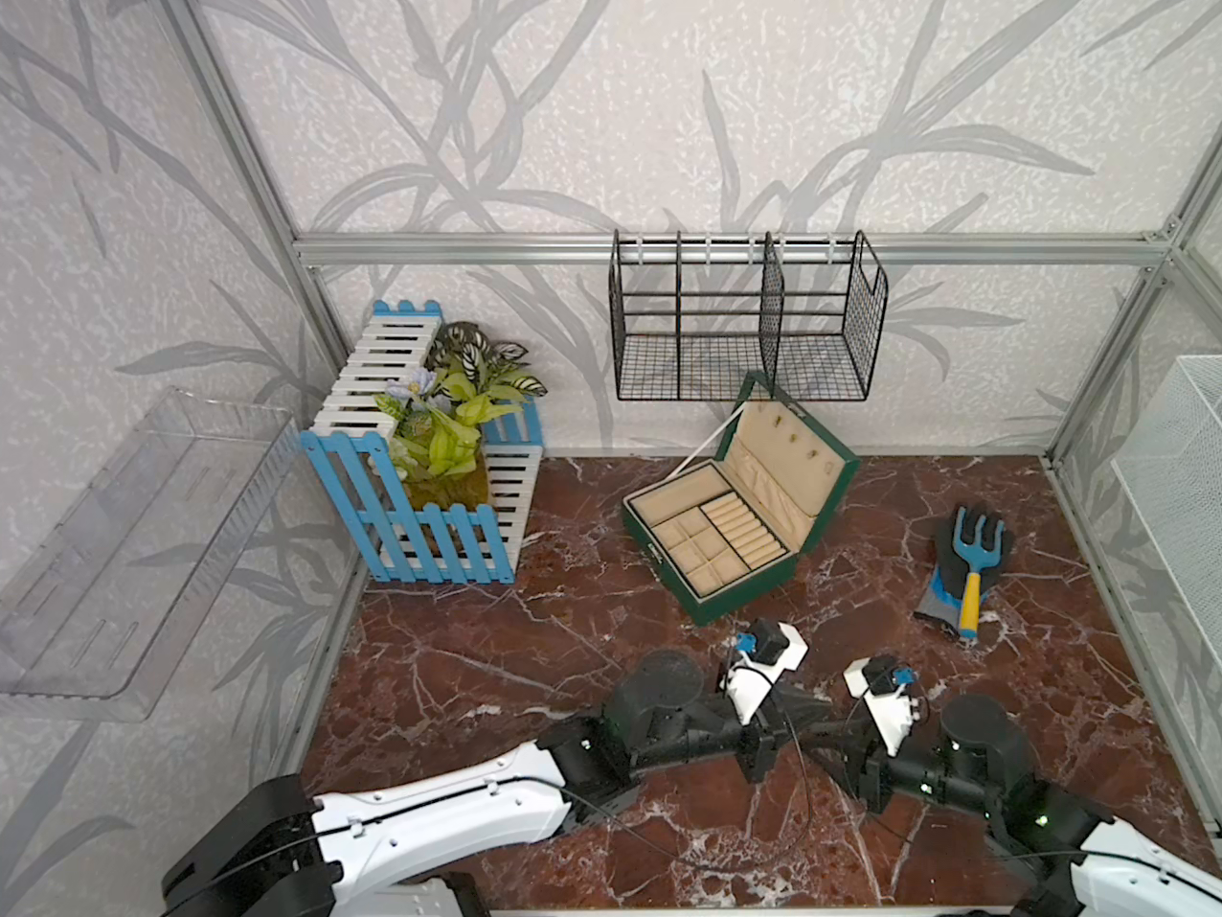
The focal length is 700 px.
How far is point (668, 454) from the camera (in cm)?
123.5
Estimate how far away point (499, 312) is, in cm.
106.5
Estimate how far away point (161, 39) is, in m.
0.75
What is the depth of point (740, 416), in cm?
110.4
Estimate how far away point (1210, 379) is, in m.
0.83
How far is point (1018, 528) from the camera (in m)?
1.13
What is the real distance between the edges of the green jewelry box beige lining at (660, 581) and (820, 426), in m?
0.31
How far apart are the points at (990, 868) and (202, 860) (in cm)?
77.3
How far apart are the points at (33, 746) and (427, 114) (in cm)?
76.6
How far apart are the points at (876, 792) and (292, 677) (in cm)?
81.1
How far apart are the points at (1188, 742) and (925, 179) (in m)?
0.83
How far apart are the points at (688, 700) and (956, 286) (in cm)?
78.0
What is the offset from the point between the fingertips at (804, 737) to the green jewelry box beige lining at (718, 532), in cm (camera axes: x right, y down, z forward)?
-8.5, -21.8, 27.6
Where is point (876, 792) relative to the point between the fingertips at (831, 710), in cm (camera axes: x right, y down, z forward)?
4.3, 8.0, -0.2
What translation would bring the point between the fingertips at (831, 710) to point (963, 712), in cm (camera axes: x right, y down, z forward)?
10.9, -1.3, -5.4
